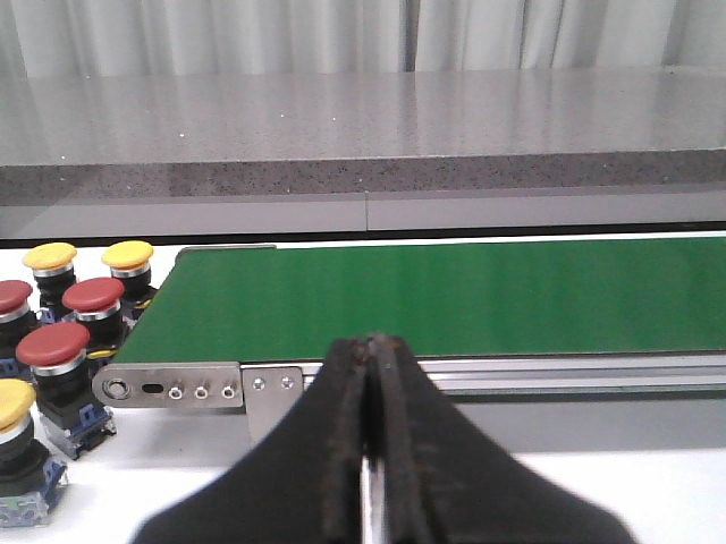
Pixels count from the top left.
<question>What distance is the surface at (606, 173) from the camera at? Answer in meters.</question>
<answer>0.590</answer>
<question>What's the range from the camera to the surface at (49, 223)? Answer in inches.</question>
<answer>24.3</answer>
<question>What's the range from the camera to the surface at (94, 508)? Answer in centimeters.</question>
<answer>31.0</answer>
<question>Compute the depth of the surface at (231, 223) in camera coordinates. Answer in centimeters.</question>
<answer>62.1</answer>
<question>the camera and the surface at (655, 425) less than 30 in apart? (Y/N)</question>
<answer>Y</answer>
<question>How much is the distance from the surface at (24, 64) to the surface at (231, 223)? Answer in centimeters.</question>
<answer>75.9</answer>
